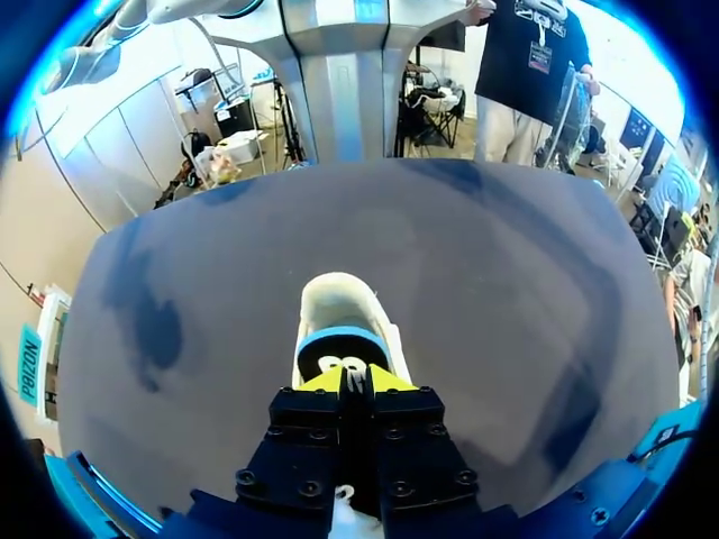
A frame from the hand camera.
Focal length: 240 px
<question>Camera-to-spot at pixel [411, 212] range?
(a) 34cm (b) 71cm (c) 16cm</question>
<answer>(a) 34cm</answer>
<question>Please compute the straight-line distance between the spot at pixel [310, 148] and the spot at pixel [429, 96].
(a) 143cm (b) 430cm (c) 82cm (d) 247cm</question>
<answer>(a) 143cm</answer>
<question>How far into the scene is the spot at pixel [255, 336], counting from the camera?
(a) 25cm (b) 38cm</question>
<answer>(a) 25cm</answer>
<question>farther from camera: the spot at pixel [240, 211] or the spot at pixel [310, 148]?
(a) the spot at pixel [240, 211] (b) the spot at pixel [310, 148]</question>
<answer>(b) the spot at pixel [310, 148]</answer>
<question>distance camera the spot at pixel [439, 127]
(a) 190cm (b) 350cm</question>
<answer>(a) 190cm</answer>
